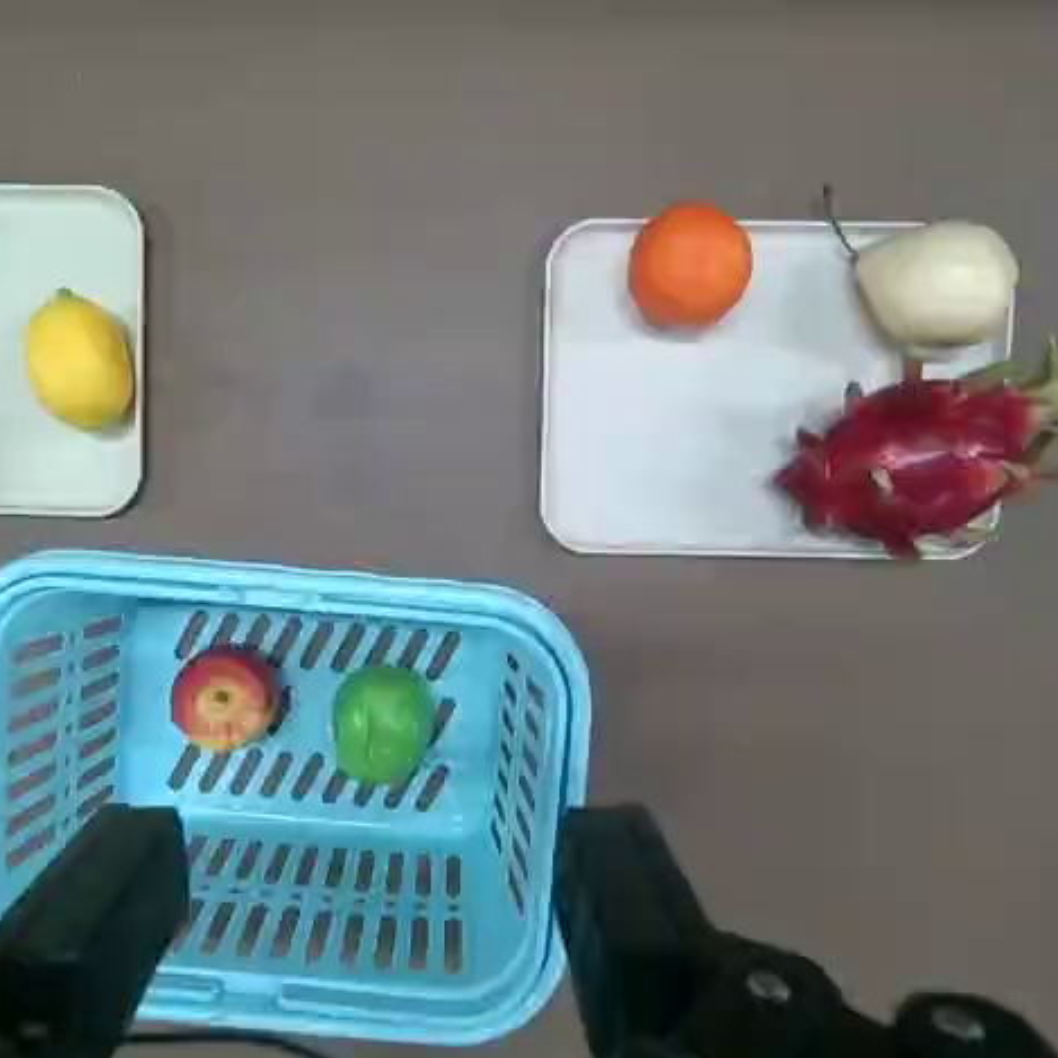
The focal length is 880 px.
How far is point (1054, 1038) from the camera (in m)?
0.611
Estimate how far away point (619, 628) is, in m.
0.597
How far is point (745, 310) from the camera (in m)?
0.579
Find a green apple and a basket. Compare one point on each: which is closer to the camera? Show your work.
Green apple: pixel (382, 716), depth ≈ 53.2 cm
Basket: pixel (1, 743), depth ≈ 45.4 cm
Comparison: 45.4 < 53.2
Closer to the camera: basket
